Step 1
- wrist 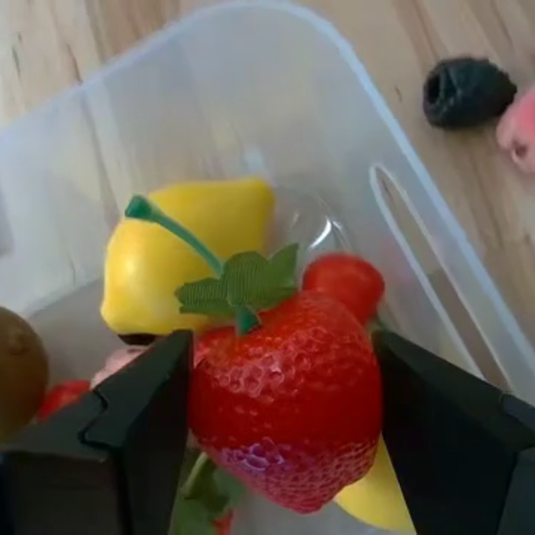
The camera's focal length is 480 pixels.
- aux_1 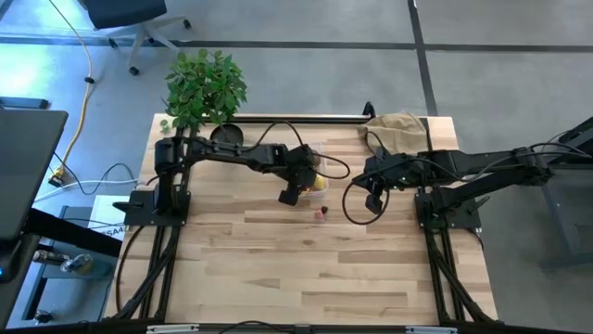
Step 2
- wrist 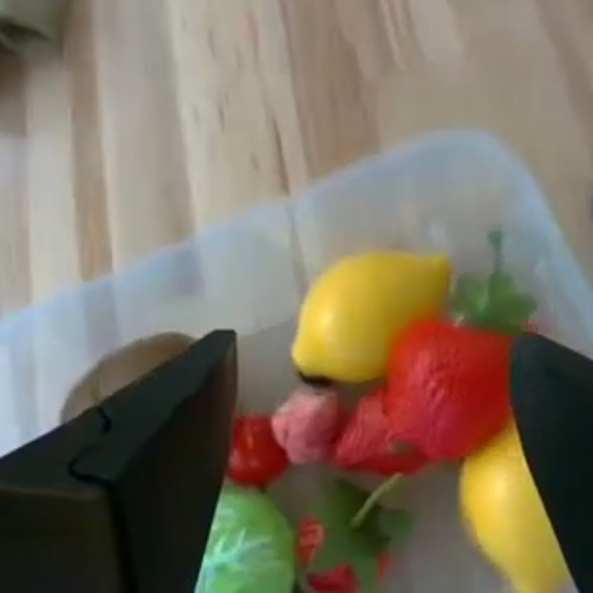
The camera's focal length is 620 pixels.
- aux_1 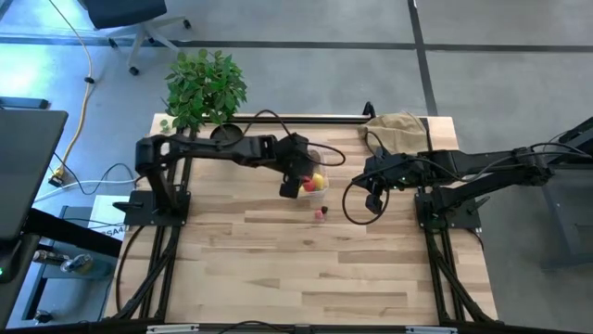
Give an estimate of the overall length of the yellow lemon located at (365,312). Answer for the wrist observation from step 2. around 0.054 metres
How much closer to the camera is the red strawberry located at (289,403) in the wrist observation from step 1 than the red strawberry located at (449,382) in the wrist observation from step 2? 0.102 metres
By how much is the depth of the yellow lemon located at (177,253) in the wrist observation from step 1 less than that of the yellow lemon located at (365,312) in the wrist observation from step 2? 0.075 metres
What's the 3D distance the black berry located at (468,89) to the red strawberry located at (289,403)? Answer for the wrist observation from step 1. around 0.114 metres
